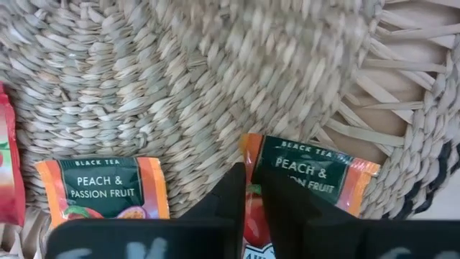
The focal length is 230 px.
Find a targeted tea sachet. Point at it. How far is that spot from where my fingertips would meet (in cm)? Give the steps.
Where the fingertips would meet: at (253, 170), depth ≈ 10.9 cm
Targeted tea sachet: at (99, 188), depth ≈ 11.4 cm
Forward = object depth − fingertip depth = 11.4 − 10.9 = 0.5 cm
Right of the fingertips ≈ -7.5 cm
Down from the fingertips ≈ 1.0 cm
Straight-line distance = √(forward² + right² + down²) = √(0.5² + (-7.5)² + 1.0²) = 7.6 cm
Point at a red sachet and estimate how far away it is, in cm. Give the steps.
Position in the image: (11, 184)
Edge pixels: (12, 108), (12, 223)
Apparent span = 223 − 108 = 115 px
Physical span ≈ 6.1 cm
Distance from the camera = focal length × physical span ÷ apparent span = 230 × 6.1 ÷ 115 = 12.2 cm
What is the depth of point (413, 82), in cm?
10.3
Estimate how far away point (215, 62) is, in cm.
10.9
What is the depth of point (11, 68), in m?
0.118
